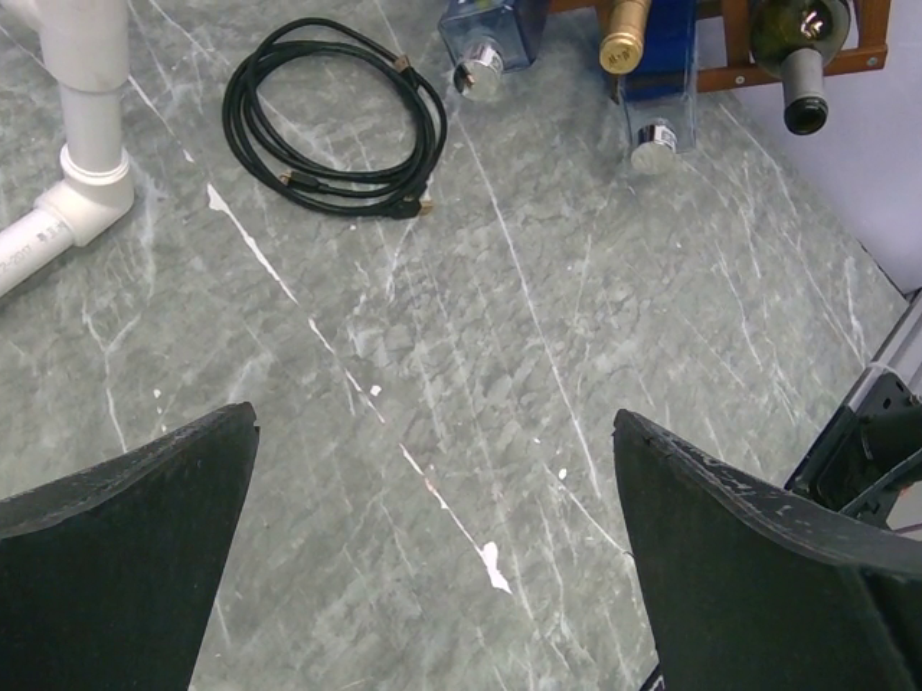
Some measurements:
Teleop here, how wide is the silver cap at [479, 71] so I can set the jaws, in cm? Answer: About 3.4 centimetres, judging by the image.
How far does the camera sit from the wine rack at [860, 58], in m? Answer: That's 0.529 metres.
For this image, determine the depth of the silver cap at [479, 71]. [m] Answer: The depth is 0.440 metres.
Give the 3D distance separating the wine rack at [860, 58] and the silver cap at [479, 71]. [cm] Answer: About 34.8 centimetres apart.
